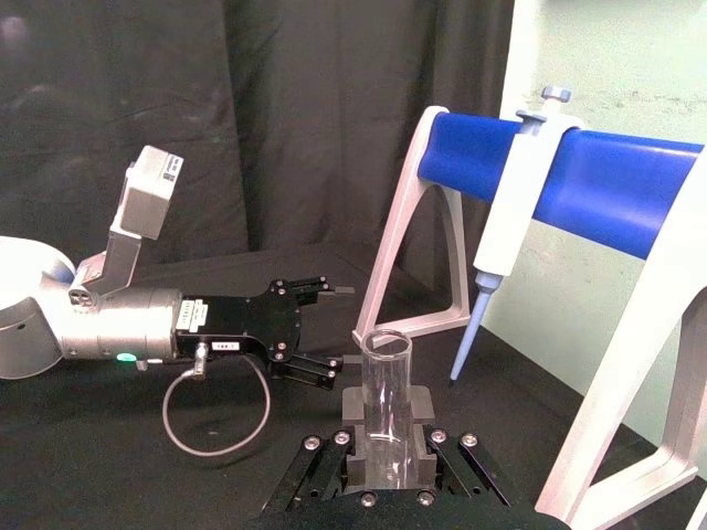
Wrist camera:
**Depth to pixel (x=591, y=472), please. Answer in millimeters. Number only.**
275

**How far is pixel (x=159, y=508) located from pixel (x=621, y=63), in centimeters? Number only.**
78.8

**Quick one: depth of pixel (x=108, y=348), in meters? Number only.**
0.320

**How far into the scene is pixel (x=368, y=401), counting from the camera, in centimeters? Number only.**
14.6

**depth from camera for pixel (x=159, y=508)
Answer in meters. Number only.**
0.320

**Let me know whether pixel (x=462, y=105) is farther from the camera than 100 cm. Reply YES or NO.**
NO

